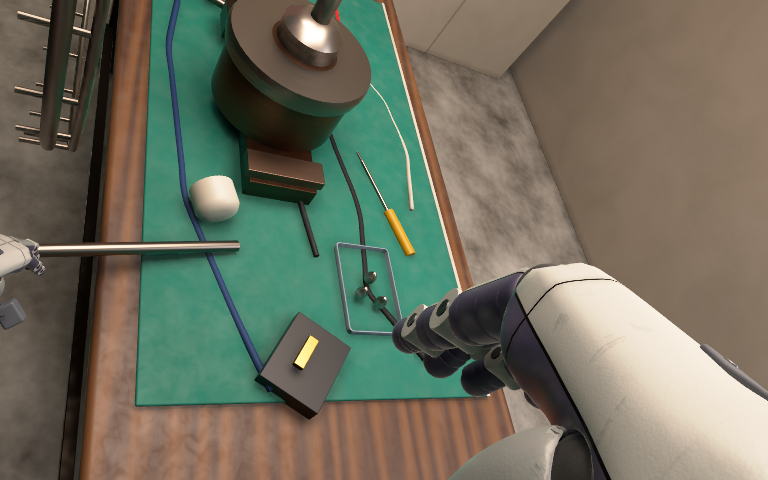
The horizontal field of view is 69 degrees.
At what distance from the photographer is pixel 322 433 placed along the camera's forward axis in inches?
41.67

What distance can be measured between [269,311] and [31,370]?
83.6 cm

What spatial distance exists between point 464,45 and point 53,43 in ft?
10.369

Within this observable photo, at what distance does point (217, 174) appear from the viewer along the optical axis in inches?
48.48

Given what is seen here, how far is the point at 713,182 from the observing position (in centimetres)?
260.3

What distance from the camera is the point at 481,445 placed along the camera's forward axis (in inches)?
48.47

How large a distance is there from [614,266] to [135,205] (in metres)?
2.559

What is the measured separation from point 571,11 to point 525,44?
13.31 inches

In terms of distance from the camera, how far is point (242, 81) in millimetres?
1181

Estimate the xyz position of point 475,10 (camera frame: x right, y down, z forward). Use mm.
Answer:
(523, -1311, 3218)

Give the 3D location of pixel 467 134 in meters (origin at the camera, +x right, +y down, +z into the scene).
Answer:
(0.475, -0.600, 3.202)

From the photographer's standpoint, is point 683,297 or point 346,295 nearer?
point 346,295

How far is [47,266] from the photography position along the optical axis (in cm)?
166.4

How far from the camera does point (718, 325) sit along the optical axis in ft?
8.221

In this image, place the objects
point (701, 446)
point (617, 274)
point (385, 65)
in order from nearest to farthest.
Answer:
point (701, 446)
point (385, 65)
point (617, 274)

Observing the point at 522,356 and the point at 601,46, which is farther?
the point at 601,46

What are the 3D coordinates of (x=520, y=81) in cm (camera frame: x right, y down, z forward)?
(91.8, -106.6, 378.7)

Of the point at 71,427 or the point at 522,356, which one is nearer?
the point at 522,356

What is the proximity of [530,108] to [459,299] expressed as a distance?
3.728m

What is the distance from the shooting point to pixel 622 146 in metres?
3.044

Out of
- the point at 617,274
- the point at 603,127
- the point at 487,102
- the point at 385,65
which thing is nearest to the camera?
the point at 385,65

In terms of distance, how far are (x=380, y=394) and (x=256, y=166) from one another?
0.544m

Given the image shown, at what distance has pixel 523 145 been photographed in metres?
3.462
